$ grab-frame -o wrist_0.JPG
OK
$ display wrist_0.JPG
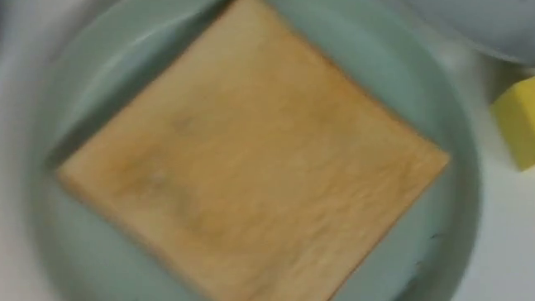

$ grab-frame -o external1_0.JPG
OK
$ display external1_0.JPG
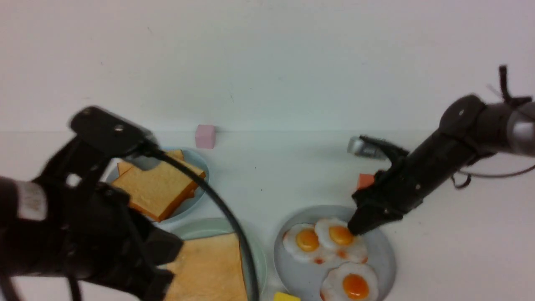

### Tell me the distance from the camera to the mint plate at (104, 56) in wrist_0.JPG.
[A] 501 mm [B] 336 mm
B

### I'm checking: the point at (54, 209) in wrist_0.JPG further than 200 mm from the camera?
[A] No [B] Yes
B

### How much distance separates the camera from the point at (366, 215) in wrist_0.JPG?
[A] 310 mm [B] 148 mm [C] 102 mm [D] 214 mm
A

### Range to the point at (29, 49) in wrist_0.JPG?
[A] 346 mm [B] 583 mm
A

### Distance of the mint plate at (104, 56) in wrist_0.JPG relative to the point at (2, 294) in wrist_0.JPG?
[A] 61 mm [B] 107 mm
B

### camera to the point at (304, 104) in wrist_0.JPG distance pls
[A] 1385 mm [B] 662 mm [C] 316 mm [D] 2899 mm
C

